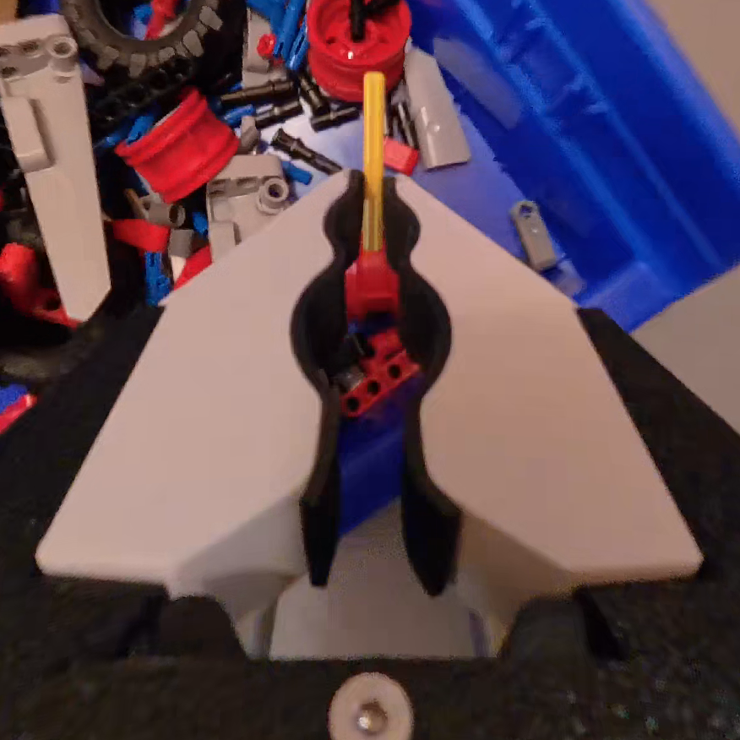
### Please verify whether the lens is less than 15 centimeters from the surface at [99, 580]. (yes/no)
Yes

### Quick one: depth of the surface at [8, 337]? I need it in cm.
20

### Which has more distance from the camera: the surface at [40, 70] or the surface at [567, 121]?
surface at [40, 70]

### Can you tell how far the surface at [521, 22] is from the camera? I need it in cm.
15

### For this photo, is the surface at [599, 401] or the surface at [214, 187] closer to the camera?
surface at [599, 401]

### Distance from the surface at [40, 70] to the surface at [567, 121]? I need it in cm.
15

